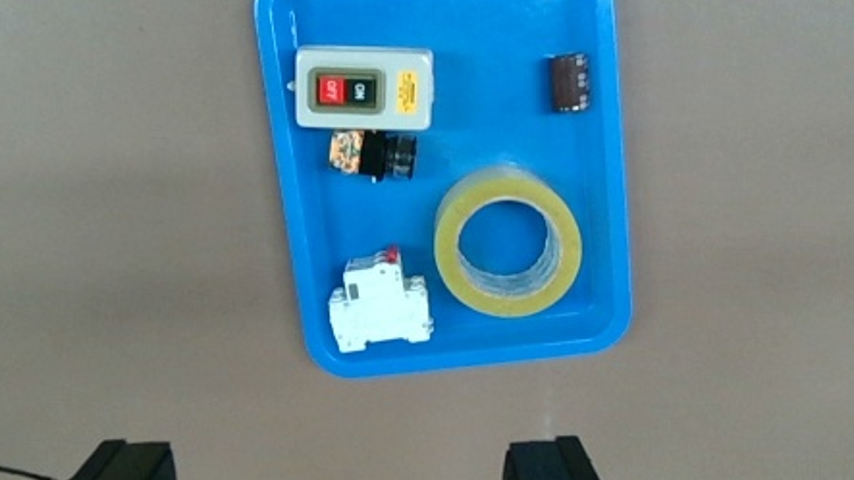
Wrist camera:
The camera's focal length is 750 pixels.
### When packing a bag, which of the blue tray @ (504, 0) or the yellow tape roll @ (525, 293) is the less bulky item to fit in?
the yellow tape roll

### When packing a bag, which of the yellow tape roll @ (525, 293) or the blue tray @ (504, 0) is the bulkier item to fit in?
the blue tray

